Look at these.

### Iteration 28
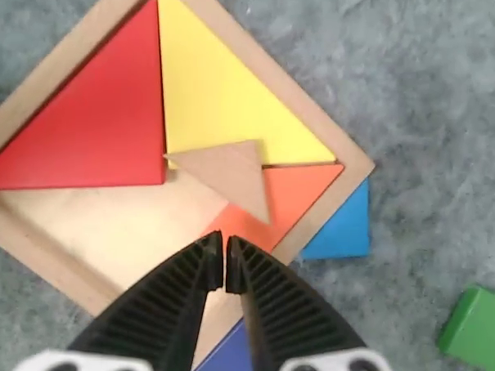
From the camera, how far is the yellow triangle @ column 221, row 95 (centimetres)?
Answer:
14.3

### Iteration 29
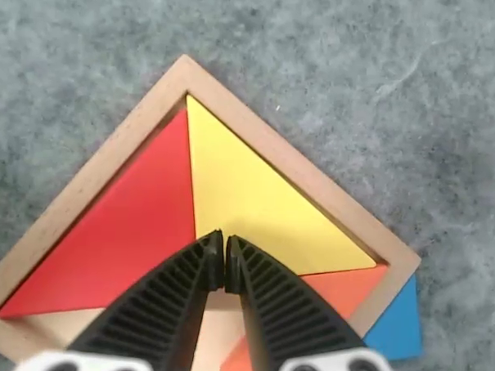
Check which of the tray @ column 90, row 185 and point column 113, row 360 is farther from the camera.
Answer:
tray @ column 90, row 185
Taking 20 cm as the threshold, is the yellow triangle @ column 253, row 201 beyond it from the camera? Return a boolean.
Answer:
False
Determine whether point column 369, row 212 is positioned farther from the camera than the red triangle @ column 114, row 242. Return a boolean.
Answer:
True

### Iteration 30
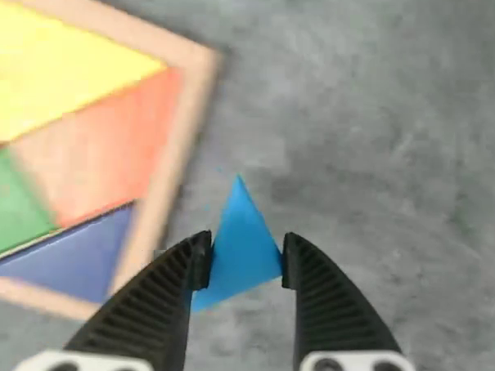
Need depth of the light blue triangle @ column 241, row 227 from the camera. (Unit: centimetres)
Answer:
11.7
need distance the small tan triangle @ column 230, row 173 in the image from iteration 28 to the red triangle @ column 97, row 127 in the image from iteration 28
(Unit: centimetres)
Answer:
5.2
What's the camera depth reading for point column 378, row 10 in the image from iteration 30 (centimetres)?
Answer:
13.6

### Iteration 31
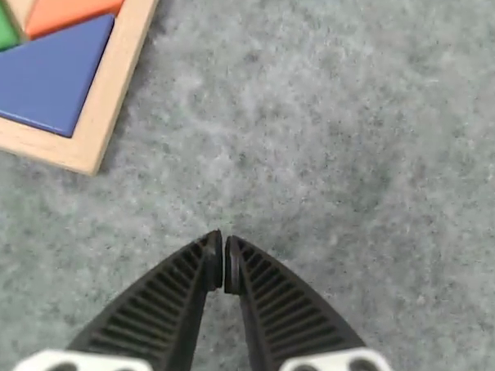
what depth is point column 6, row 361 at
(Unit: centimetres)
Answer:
11.7
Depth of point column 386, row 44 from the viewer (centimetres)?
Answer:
16.9
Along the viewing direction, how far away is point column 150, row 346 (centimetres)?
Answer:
8.0
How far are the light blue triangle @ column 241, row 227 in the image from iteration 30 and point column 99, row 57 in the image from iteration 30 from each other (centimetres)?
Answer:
7.5
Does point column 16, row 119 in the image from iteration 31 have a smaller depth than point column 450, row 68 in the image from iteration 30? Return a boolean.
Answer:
True
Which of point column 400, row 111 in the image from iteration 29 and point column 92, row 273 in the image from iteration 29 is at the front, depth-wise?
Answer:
point column 92, row 273 in the image from iteration 29
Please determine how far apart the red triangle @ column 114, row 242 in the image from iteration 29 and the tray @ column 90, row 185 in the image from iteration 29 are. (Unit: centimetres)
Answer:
2.2
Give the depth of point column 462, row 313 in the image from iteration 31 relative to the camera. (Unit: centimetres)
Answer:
16.2
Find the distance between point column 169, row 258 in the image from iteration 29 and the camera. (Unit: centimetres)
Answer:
10.8
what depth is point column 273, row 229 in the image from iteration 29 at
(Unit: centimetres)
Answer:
13.9
